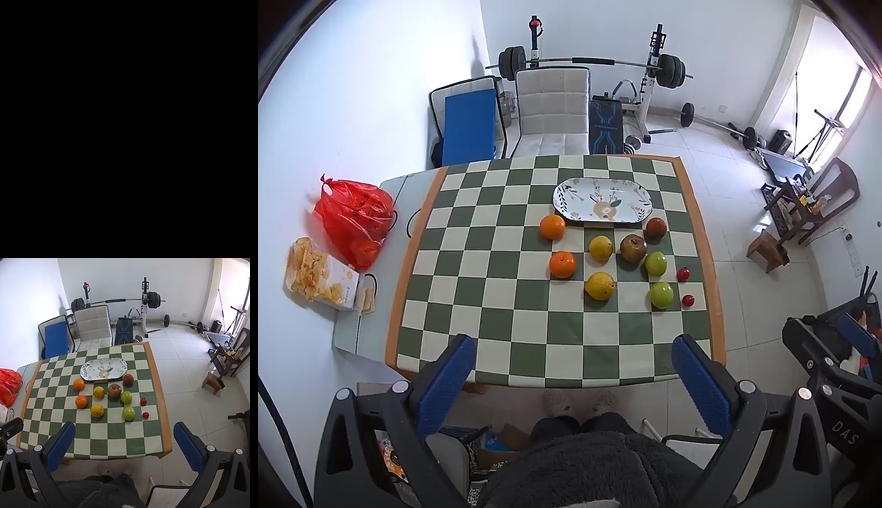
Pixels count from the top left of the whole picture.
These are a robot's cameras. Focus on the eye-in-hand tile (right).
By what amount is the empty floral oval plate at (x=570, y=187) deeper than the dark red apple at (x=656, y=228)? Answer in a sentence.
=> Behind the dark red apple at (x=656, y=228), at a greater camera distance, sits the empty floral oval plate at (x=570, y=187), by 90 mm.
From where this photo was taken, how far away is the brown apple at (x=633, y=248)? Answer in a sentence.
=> From the lens, the brown apple at (x=633, y=248) is about 528 mm away.
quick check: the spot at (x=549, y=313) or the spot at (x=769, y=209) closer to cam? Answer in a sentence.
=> Between the spot at (x=769, y=209) and the spot at (x=549, y=313), the nearer to the camera turns out to be the spot at (x=549, y=313).
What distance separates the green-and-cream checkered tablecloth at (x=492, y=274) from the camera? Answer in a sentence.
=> The green-and-cream checkered tablecloth at (x=492, y=274) sits 555 mm from the camera.
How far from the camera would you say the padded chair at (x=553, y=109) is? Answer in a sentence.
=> In camera coordinates, the padded chair at (x=553, y=109) has a depth of 1101 mm.
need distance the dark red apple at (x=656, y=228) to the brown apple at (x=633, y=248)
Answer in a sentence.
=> A string stretched from the dark red apple at (x=656, y=228) to the brown apple at (x=633, y=248) would measure 93 mm.
